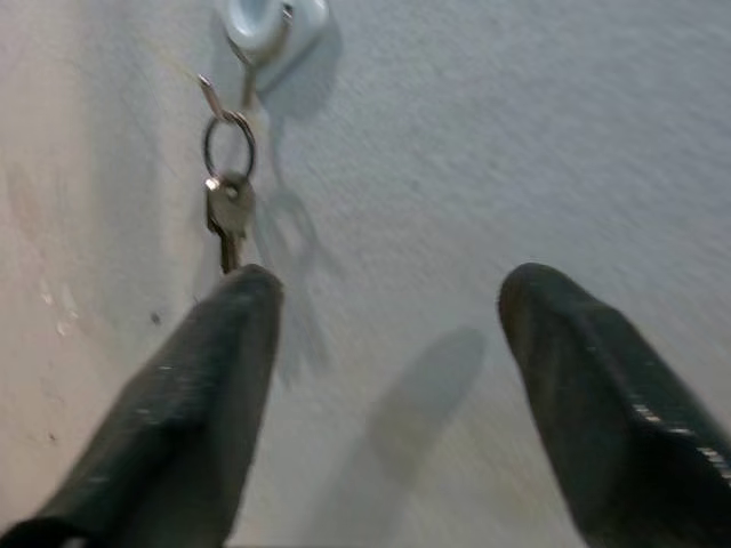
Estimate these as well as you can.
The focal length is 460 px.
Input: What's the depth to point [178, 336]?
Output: Roughly 0.070 metres from the viewpoint.
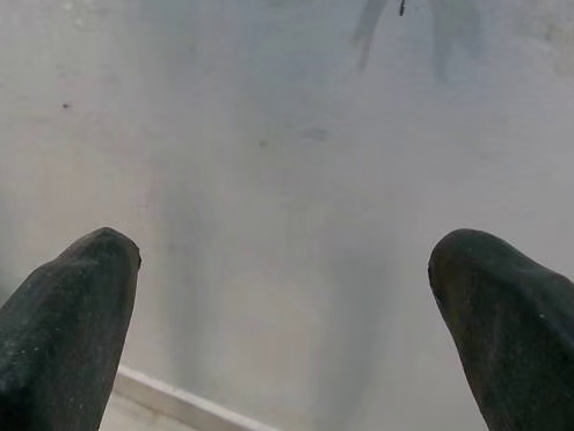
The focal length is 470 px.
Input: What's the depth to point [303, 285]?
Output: Roughly 0.713 metres from the viewpoint.
